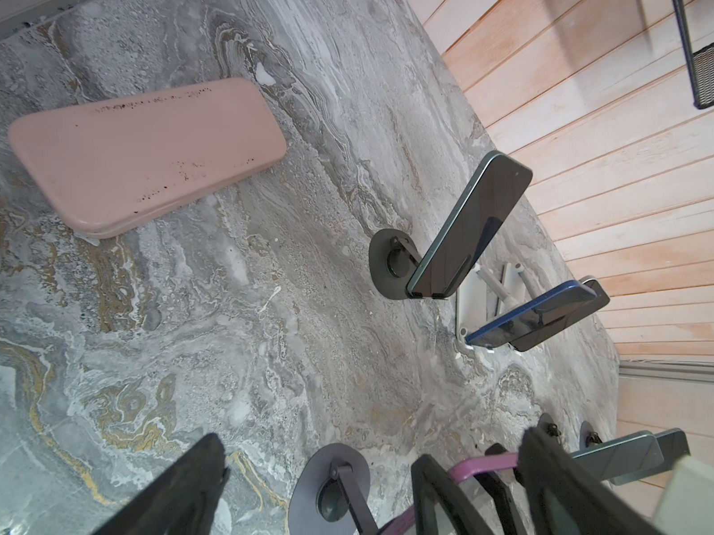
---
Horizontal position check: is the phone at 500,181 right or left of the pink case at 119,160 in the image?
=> right
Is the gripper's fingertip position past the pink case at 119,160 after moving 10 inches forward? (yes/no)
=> yes
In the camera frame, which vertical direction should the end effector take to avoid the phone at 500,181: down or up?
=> down
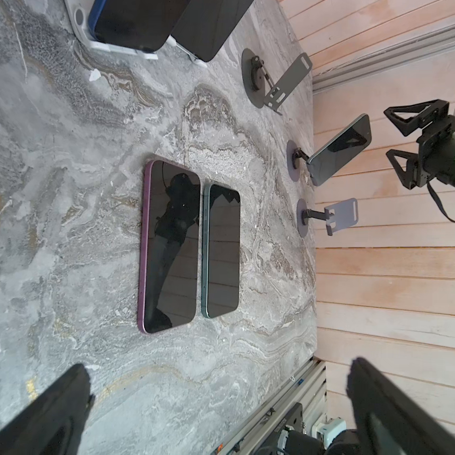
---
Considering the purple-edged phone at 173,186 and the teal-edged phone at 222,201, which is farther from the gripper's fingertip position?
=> the teal-edged phone
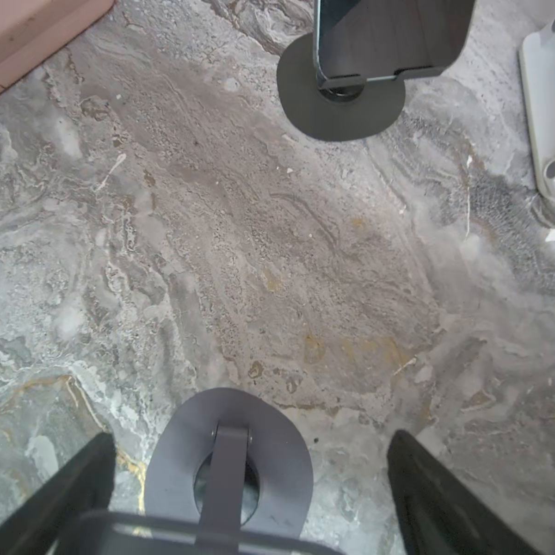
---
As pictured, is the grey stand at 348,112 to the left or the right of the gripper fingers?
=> right
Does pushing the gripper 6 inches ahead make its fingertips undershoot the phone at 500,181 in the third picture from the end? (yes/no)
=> yes
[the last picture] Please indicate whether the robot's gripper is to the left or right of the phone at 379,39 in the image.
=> left
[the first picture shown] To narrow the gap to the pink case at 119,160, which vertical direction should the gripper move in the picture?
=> up
